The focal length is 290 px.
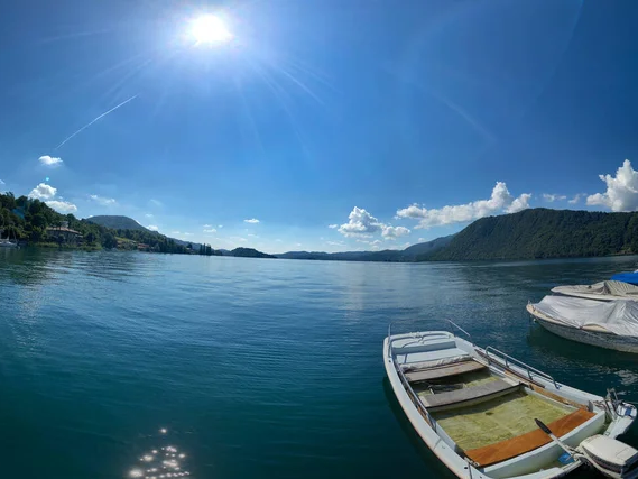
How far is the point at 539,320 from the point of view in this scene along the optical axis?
22.5 meters

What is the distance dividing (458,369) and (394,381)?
10.2 ft

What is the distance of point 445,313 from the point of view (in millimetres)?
29892

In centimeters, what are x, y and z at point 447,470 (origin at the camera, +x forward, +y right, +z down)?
(757, 338, 609)

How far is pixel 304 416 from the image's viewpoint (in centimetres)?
1006

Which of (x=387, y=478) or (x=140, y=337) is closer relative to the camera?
(x=387, y=478)

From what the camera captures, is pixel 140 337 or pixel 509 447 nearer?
pixel 509 447

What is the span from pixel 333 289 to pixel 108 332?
35.7m

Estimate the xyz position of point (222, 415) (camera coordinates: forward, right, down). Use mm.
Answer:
(9811, -3330, 6090)

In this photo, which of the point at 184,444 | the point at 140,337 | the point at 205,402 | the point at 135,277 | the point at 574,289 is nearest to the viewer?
the point at 184,444

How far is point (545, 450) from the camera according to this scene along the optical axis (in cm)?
680

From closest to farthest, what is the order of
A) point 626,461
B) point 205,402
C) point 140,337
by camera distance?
point 626,461, point 205,402, point 140,337

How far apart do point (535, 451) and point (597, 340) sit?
17211 millimetres

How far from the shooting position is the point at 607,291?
3136cm

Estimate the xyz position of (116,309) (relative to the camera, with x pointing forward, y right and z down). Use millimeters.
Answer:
(24402, -17484, 6050)

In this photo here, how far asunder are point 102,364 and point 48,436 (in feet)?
18.4

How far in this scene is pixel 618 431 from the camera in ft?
24.0

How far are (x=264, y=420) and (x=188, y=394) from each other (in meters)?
3.54

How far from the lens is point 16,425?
8500 mm

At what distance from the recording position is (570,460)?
670 cm

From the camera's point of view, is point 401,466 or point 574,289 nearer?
point 401,466

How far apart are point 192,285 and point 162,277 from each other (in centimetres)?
1205

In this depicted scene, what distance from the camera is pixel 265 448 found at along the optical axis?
834cm
